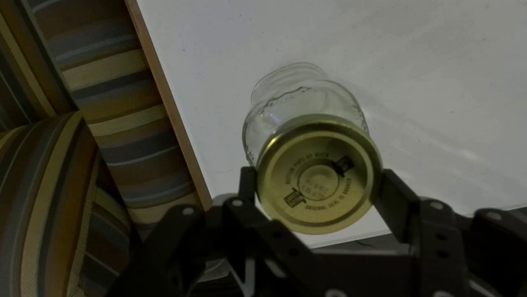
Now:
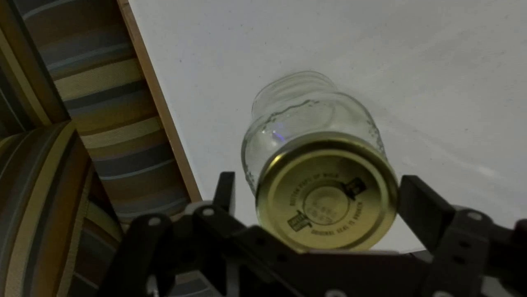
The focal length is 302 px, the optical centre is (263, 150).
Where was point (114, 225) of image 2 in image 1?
[121, 209]
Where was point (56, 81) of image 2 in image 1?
[64, 72]
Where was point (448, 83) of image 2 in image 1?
[434, 68]
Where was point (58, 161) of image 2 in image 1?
[66, 149]
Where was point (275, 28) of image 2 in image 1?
[272, 18]
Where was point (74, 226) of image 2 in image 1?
[84, 210]
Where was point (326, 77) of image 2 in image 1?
[320, 64]
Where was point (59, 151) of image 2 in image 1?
[66, 140]
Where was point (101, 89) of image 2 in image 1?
[108, 79]
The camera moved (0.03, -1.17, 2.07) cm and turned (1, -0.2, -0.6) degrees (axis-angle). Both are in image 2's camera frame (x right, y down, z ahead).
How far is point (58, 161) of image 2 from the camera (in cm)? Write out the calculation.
In image 1: (66, 149)
Lens distortion: small
Without the rotation = (66, 149) rotated by (-1, 0.2, 0.6) degrees = (67, 152)
Disparity in x = 67 − 58 = 9 px, too small to triangulate
Depth by eye ≈ 43.8 cm
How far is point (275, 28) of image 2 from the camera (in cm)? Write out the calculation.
In image 1: (272, 18)
Lens distortion: small
Without the rotation = (272, 18) rotated by (-1, 0.2, 0.6) degrees = (274, 24)
Disparity in y = 24 − 28 = -4 px, too small to triangulate
Depth by eye ≈ 26.9 cm
